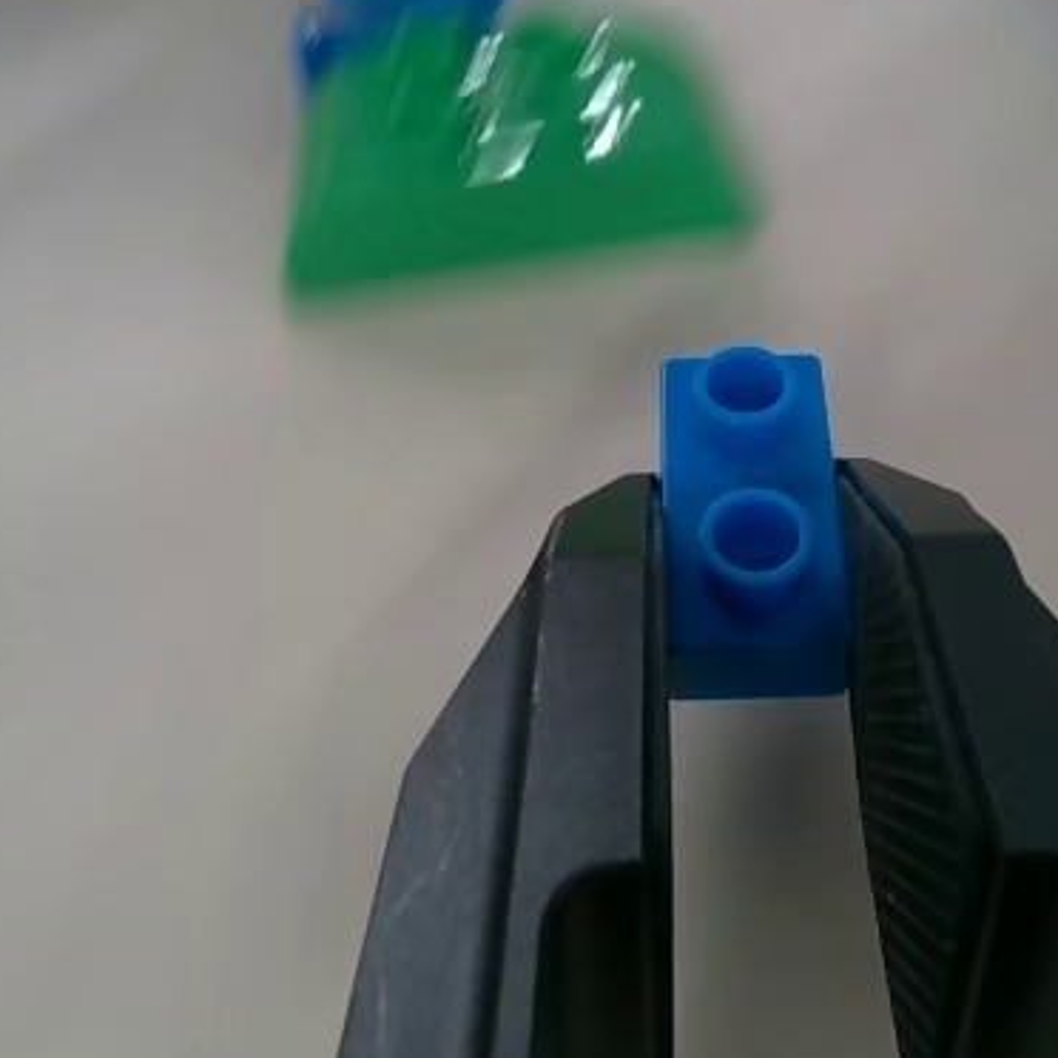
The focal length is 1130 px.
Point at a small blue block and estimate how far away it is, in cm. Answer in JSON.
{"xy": [755, 556], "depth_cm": 9.2}
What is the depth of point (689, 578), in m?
0.09
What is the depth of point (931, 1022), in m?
0.07
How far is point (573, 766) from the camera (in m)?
0.06
